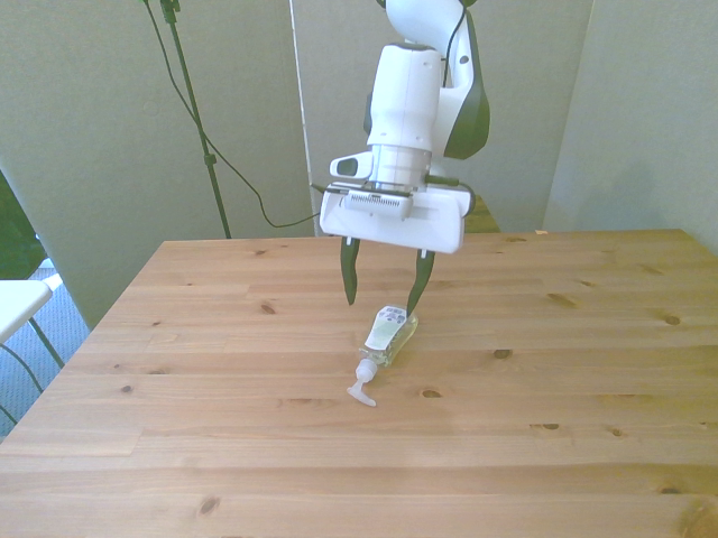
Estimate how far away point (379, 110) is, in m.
0.56
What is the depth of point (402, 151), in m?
0.55
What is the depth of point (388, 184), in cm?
57.2
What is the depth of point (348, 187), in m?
0.60
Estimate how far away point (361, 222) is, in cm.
60.8
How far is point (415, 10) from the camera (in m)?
0.69
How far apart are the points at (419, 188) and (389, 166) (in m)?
0.05
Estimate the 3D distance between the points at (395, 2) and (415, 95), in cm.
27.1
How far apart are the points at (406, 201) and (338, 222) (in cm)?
10.3
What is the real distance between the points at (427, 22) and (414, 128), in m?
0.26
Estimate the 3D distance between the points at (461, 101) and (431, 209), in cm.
17.1
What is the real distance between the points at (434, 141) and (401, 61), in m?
0.14
